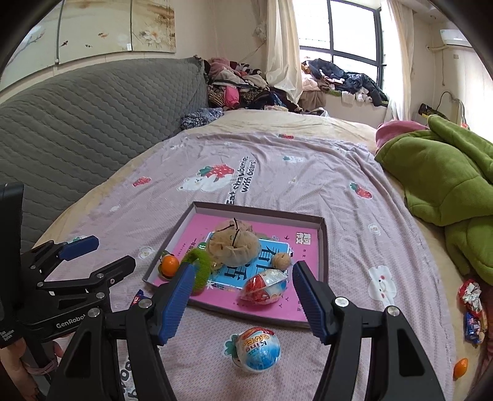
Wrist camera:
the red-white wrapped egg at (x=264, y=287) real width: 6.2cm.
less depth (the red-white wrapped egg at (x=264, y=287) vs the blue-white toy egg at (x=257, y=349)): The blue-white toy egg.
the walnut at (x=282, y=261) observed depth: 30.4cm.
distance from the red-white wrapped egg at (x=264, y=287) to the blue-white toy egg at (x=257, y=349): 8.9cm.
